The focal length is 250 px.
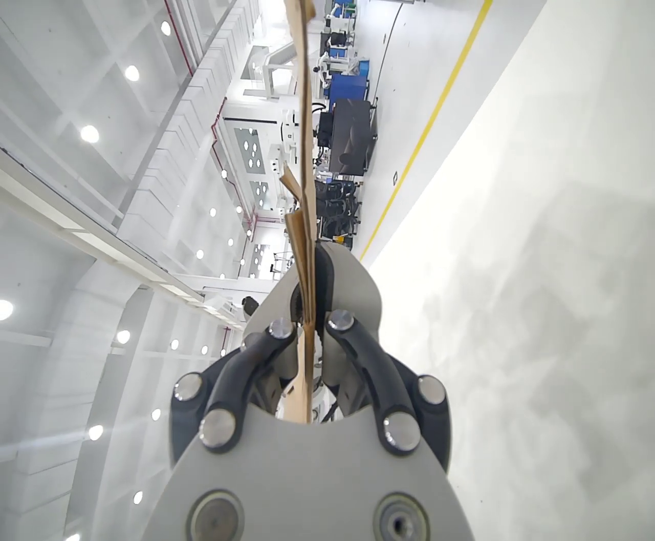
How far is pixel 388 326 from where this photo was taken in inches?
21.67

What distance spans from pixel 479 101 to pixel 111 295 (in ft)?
18.151

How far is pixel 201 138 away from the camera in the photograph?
518.1cm

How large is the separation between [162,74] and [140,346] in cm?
523.5

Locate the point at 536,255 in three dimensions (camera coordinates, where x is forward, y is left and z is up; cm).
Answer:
(19.3, -18.4, 0.3)

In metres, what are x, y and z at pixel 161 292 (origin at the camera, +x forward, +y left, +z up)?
(4.950, 3.251, -0.707)

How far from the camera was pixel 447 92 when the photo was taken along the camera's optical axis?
1.590m

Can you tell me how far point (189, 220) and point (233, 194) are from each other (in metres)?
1.997

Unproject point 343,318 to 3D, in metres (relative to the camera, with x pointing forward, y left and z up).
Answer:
(0.087, -0.009, -0.021)

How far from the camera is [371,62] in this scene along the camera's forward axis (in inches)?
160.73

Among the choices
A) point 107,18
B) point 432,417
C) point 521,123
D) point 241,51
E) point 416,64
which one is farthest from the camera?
point 241,51

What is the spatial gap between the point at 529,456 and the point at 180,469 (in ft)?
0.876

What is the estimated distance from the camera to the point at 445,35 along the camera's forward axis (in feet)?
5.364

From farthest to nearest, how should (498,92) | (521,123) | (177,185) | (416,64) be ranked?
(177,185) → (416,64) → (498,92) → (521,123)

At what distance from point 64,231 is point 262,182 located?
5017 mm

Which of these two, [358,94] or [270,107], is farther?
[270,107]

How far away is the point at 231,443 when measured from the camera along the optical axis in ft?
0.174

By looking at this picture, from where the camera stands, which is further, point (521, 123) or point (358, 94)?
point (358, 94)

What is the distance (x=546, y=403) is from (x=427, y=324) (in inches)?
8.11

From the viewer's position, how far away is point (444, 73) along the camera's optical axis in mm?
1644

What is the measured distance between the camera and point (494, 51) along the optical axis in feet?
3.596

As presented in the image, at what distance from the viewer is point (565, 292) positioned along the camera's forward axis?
0.538 ft

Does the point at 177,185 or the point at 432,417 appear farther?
the point at 177,185
